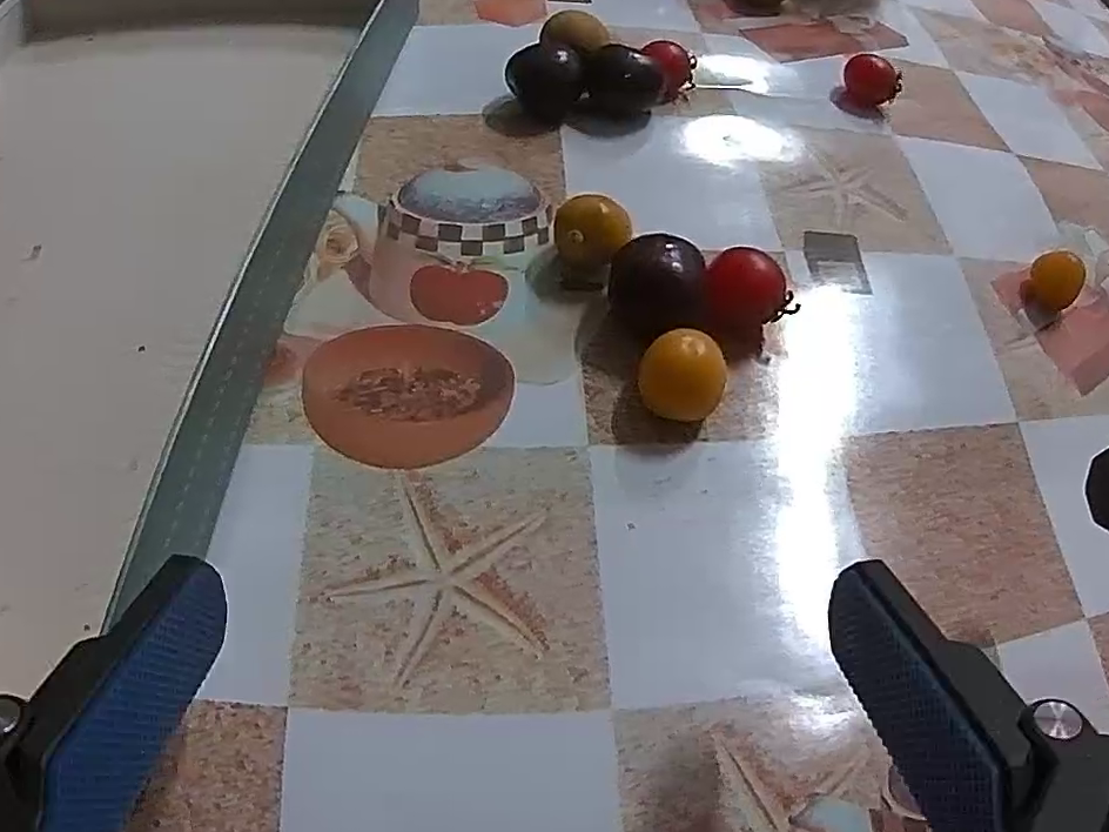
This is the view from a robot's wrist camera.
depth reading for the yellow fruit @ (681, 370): 166 mm
